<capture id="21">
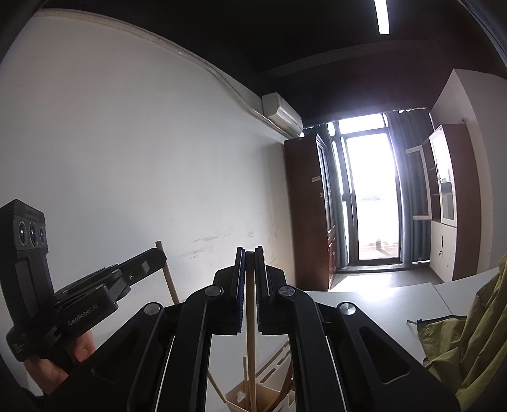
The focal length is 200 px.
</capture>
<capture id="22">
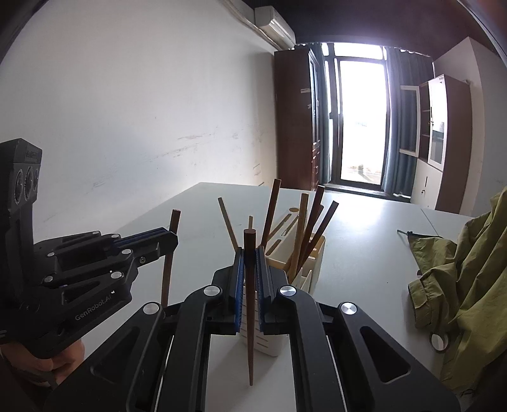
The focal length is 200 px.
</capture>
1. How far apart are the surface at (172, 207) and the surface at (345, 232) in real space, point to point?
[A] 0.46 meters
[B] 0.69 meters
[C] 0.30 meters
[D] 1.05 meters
B
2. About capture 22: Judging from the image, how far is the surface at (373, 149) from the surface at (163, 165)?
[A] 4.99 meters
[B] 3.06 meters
B
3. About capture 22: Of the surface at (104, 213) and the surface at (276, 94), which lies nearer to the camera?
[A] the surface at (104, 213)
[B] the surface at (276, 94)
A
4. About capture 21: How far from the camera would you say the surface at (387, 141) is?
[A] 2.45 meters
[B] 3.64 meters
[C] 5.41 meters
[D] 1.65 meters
A
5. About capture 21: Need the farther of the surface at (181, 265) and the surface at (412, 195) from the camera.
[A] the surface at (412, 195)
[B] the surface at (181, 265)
A
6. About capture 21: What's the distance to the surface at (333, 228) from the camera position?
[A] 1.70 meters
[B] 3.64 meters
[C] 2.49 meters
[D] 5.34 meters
C
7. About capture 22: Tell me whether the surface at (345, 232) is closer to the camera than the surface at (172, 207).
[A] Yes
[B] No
A
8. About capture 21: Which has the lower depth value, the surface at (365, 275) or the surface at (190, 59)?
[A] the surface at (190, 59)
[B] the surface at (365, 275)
A
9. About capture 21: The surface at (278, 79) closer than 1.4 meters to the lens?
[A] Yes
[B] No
B
